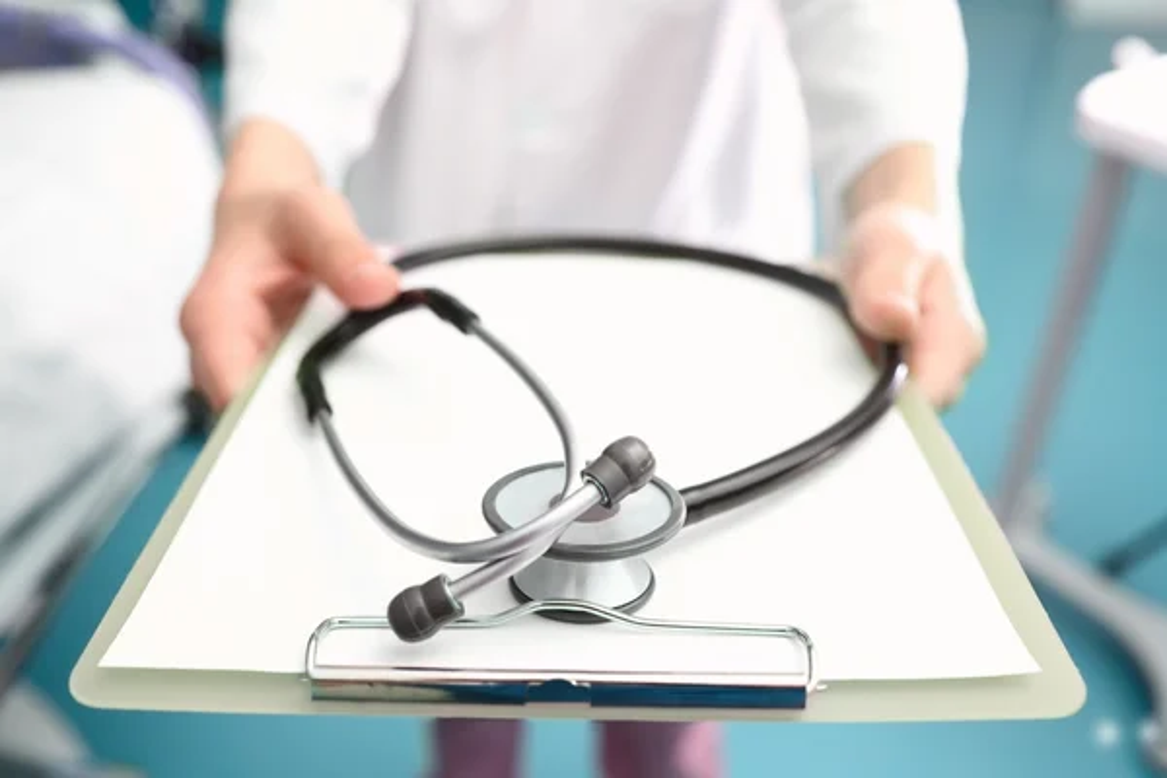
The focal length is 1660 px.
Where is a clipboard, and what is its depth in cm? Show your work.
Position in the image: (615, 695)
Opposite edges: (78, 664), (1059, 640)
Size in pixels = √((1059 - 78)² + (664 - 640)²) = 981 px
Physical size ≈ 22.5 cm
Depth = focal length · physical size / size in pixels = 1660 · 22.5 / 981 = 38.1 cm
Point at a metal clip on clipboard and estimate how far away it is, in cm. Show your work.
Position in the image: (566, 681)
Opposite edges: (306, 670), (815, 673)
Size in pixels = √((815 - 306)² + (673 - 670)²) = 509 px
Physical size ≈ 11.5 cm
Depth = focal length · physical size / size in pixels = 1660 · 11.5 / 509 = 37.5 cm
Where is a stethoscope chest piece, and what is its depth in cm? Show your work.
Position in the image: (586, 541)
Opposite edges: (483, 514), (668, 541)
Size in pixels = √((668 - 483)² + (541 - 514)²) = 187 px
Physical size ≈ 4.5 cm
Depth = focal length · physical size / size in pixels = 1660 · 4.5 / 187 = 39.9 cm
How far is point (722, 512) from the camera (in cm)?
43.0
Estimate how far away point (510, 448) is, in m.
0.462
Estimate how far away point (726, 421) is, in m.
0.478
